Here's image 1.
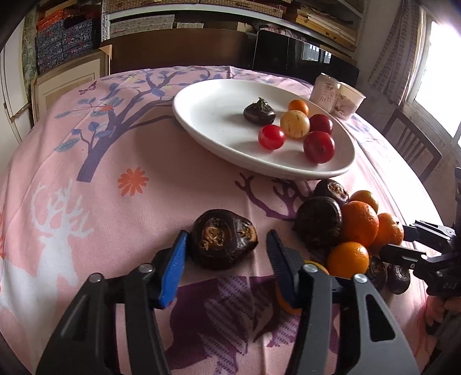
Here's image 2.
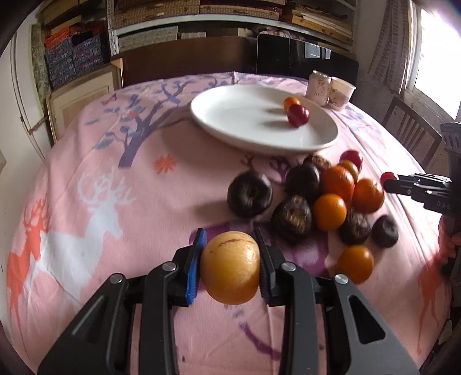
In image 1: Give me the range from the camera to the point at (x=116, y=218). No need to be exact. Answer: 123 millimetres
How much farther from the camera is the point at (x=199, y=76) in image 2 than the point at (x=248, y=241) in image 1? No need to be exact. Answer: 382 millimetres
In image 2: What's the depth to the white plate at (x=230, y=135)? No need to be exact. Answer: 199 millimetres
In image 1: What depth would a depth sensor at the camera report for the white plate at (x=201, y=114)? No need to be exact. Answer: 223 millimetres
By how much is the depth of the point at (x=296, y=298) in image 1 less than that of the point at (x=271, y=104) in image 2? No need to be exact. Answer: 284 millimetres
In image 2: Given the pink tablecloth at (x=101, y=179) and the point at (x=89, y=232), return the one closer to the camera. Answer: The point at (x=89, y=232)
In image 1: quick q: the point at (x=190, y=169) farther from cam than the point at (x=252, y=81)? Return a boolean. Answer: False
